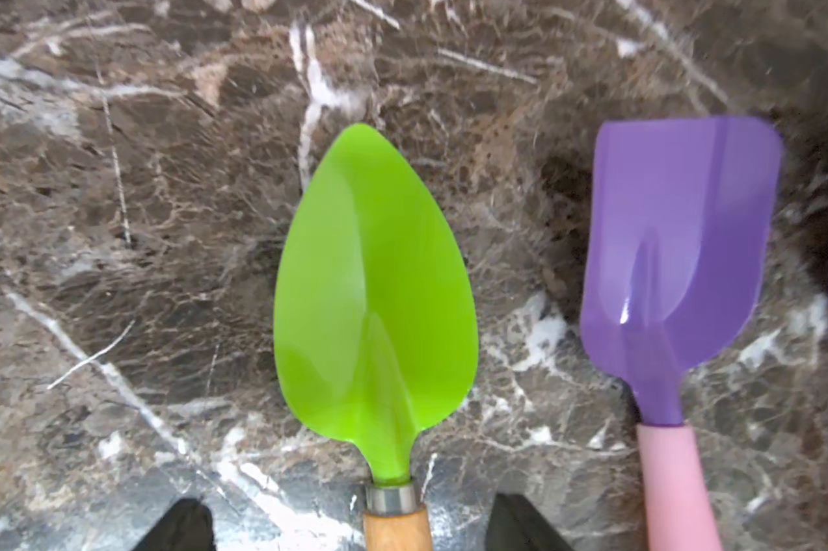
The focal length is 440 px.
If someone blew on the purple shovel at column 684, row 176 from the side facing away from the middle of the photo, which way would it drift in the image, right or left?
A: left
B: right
A
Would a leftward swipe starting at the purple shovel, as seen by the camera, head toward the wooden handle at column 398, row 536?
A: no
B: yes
B
